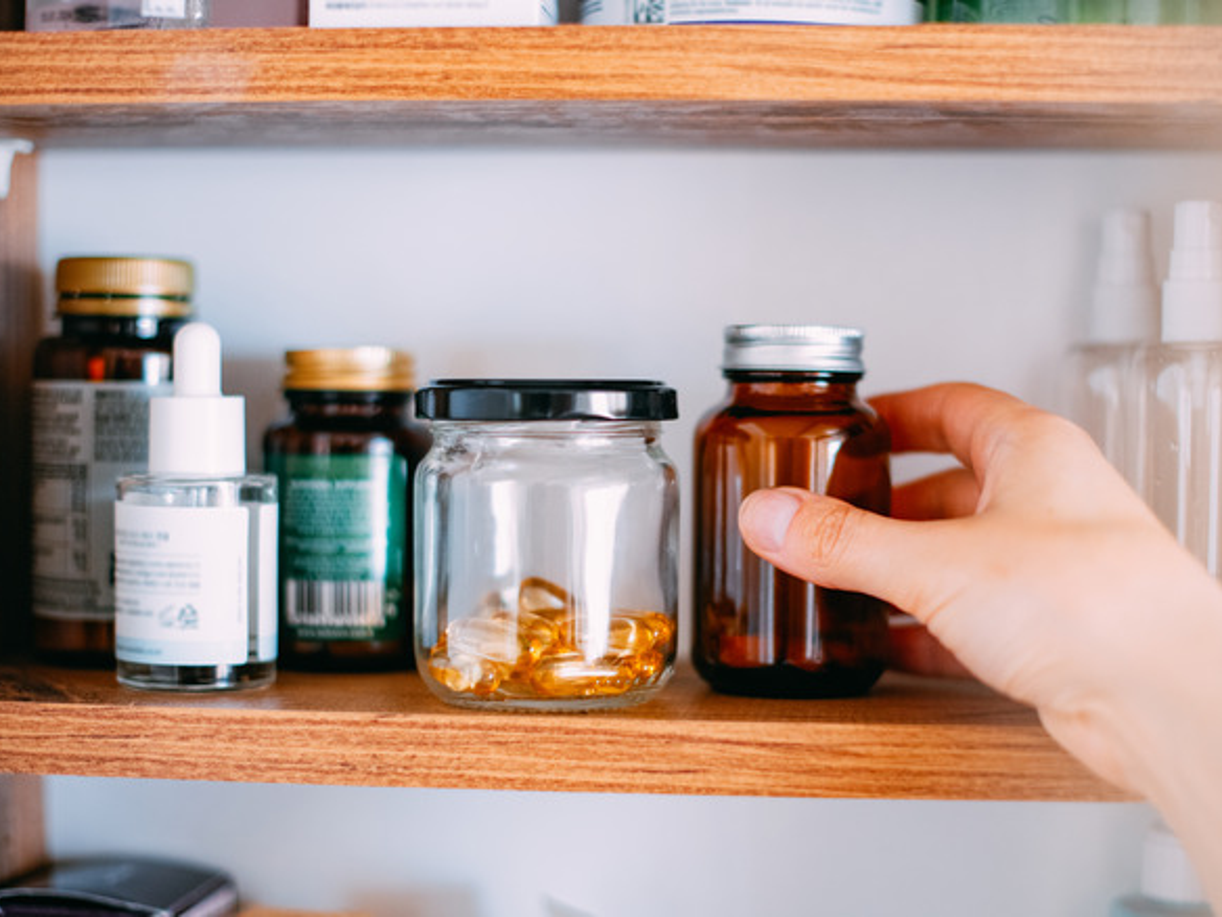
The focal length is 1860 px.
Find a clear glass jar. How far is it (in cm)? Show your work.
Location: (547, 543)
Endpoints: (547, 384), (547, 706)
Size in pixels = 706 − 384 = 322 px
True size ≈ 9.2 cm
Distance = focal length × true size / size in pixels = 1860 × 9.2 / 322 = 53.1 cm
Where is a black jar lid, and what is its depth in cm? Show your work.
Location: (547, 400)
Endpoints: (417, 398), (676, 400)
Size in pixels = √((676 − 417)² + (400 − 398)²) = 259 px
True size ≈ 7.1 cm
Distance = focal length × true size / size in pixels = 1860 × 7.1 / 259 = 51.0 cm
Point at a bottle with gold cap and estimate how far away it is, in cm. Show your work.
Location: (95, 434)
Endpoints: (57, 660), (124, 258)
Size in pixels = √((124 − 57)² + (660 − 258)²) = 408 px
True size ≈ 12.4 cm
Distance = focal length × true size / size in pixels = 1860 × 12.4 / 408 = 56.5 cm
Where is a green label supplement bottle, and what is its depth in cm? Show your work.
Location: (348, 507)
Endpoints: (344, 666), (348, 348)
Size in pixels = √((348 − 344)² + (666 − 348)²) = 318 px
True size ≈ 9.6 cm
Distance = focal length × true size / size in pixels = 1860 × 9.6 / 318 = 56.2 cm
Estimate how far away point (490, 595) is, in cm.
53.5
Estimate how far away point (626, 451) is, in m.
0.537
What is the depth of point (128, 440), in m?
0.563
